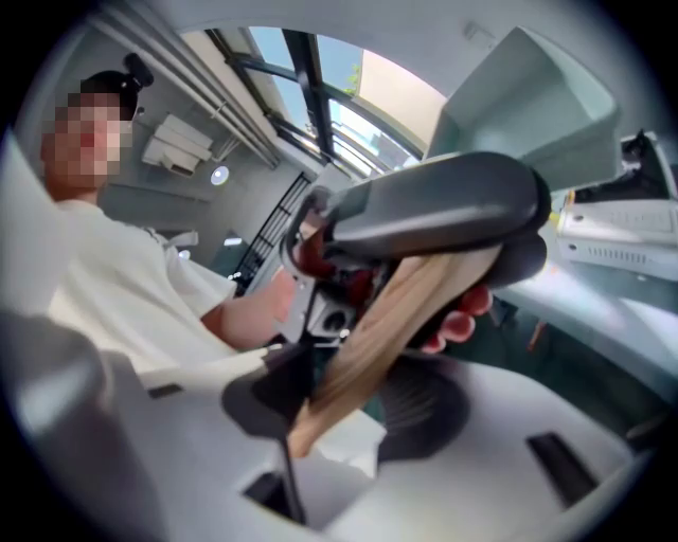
I'm trying to figure out if point (328,130) or point (275,126) is closer to the camera. Which?

point (328,130)

How much further from the camera does point (222,188) appear to be than point (259,143), in feet? Round it.

5 feet

Compare the depth of point (297,147) and point (207,192). Which is farther?

point (207,192)

